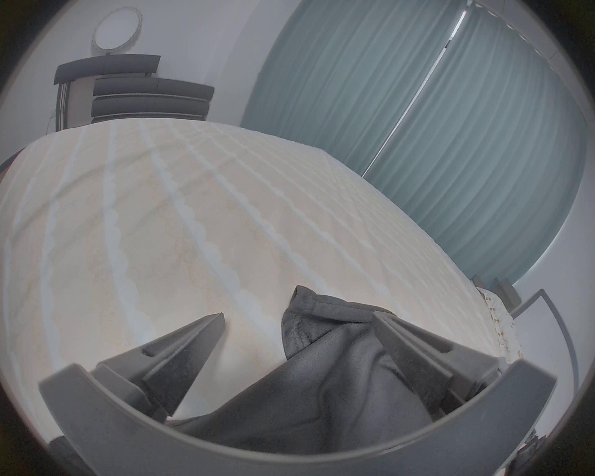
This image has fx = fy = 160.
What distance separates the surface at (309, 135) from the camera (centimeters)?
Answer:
That's 132.8 cm.
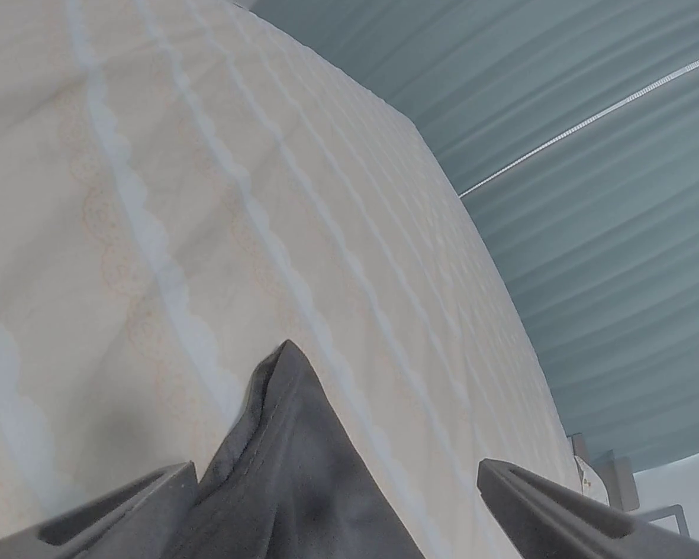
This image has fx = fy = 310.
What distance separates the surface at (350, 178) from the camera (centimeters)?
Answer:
That's 33.8 cm.
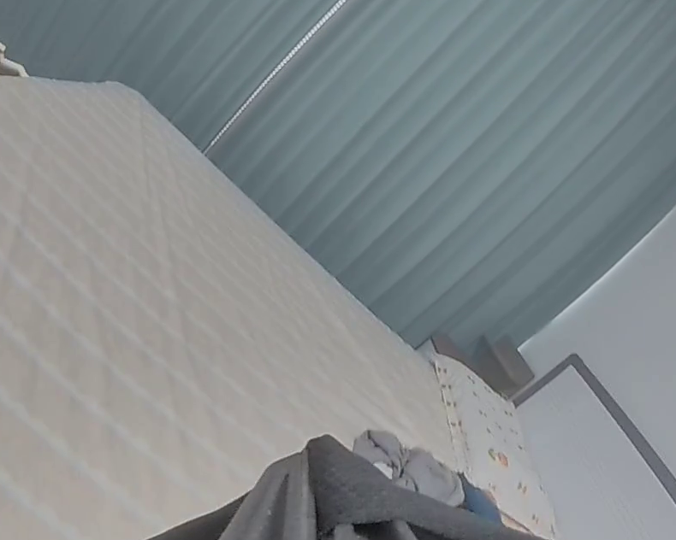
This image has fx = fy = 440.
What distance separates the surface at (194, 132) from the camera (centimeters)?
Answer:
That's 172.3 cm.
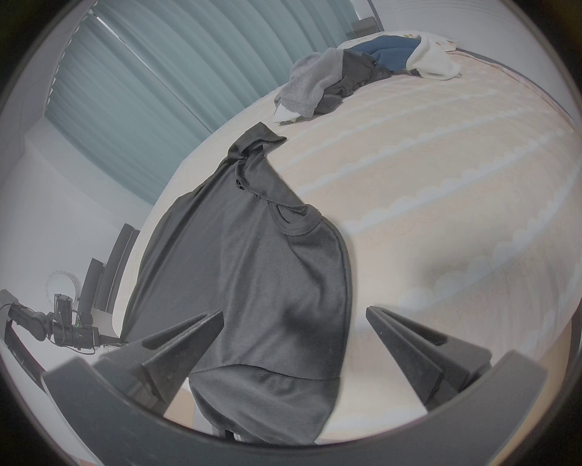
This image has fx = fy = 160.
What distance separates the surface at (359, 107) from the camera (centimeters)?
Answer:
That's 23.0 cm.
